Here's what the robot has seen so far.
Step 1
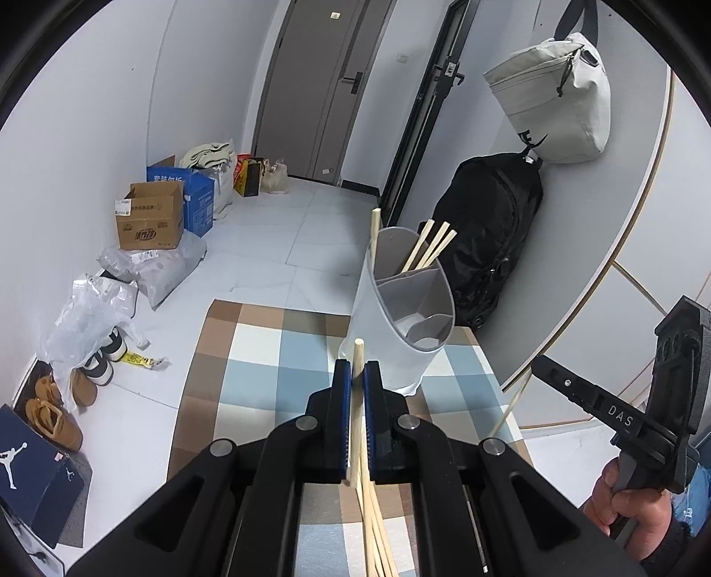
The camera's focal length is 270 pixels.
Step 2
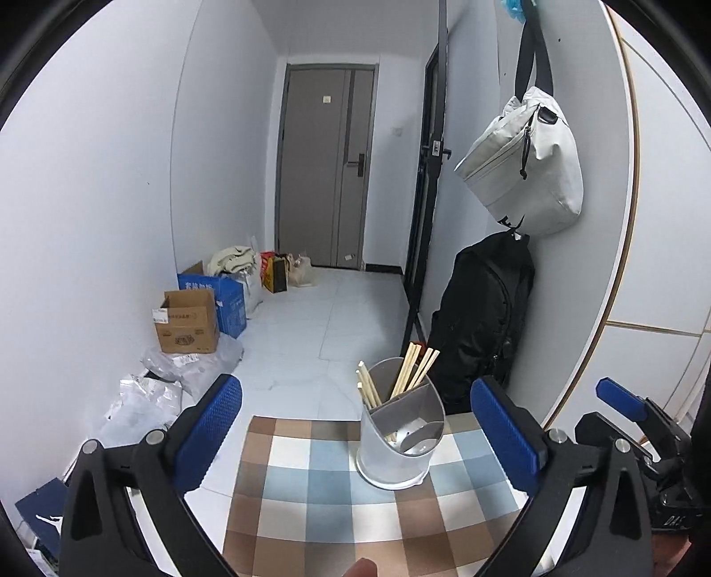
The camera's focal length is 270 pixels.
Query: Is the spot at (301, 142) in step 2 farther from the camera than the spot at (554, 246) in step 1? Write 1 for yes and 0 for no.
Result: 1
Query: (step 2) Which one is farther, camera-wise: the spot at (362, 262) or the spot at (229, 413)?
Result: spot at (362, 262)
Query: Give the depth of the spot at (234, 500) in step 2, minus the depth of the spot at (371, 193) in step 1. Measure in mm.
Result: -2135
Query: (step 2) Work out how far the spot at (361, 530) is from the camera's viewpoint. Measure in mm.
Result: 270
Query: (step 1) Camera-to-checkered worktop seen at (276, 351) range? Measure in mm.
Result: 335
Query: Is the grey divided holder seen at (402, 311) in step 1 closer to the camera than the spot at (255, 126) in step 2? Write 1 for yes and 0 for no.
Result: 1
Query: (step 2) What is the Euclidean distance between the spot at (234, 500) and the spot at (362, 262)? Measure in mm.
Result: 2450
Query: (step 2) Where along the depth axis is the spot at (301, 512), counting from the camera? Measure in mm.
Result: 288
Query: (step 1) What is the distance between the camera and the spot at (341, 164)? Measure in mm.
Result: 2249
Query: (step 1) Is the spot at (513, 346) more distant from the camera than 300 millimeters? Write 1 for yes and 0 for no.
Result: 1
